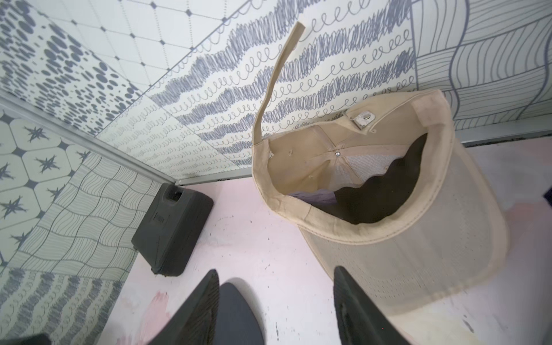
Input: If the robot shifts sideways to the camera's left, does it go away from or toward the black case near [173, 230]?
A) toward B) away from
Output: A
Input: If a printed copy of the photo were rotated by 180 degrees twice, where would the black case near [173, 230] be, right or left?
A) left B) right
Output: A
